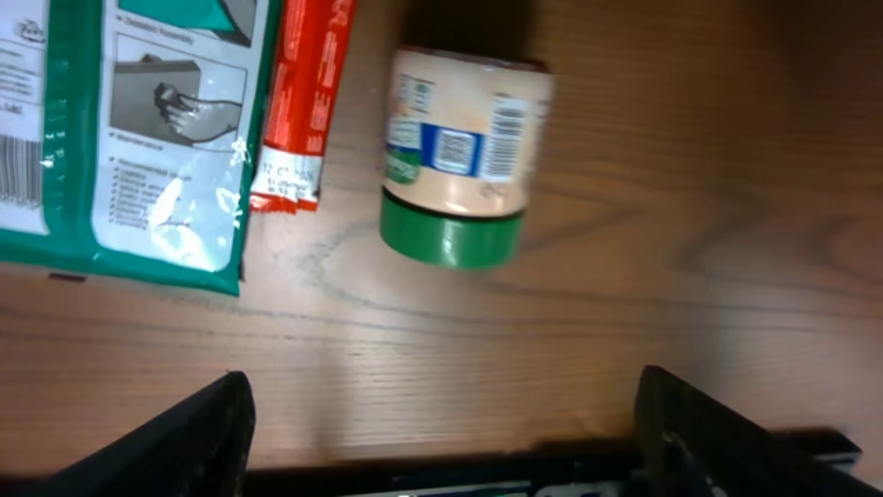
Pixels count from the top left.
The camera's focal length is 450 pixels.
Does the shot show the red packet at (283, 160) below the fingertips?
No.

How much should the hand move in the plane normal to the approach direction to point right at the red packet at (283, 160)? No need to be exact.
Left by 0.07 meters, then up by 0.02 meters.

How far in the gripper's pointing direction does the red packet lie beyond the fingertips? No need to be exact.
~0.14 meters.

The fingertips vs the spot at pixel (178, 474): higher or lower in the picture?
Higher.

